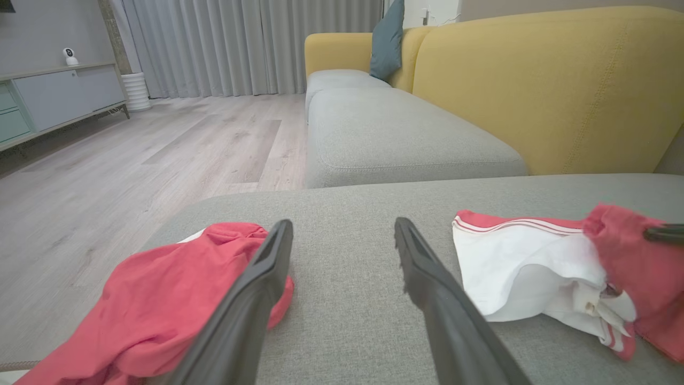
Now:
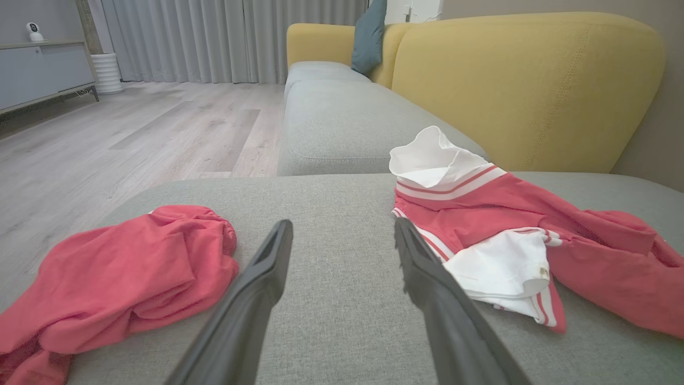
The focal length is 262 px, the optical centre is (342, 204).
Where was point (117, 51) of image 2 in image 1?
[144, 70]
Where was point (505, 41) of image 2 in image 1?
[536, 40]
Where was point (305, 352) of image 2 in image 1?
[372, 372]
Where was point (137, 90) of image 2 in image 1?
[164, 106]
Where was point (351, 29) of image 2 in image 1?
[369, 35]
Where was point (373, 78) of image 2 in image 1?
[393, 83]
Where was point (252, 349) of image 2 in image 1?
on the gripper
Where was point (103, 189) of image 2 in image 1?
[139, 202]
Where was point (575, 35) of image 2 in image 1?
[612, 31]
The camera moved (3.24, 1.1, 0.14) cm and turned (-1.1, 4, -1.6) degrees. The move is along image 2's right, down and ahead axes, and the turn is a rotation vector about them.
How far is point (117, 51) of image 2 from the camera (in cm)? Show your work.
Match in image 1: (144, 70)
Lens distortion: too large to triangulate
Estimated depth ≈ 295.3 cm
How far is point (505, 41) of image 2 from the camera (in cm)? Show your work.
Match in image 1: (536, 40)
Lens distortion: too large to triangulate
Estimated depth ≈ 69.2 cm
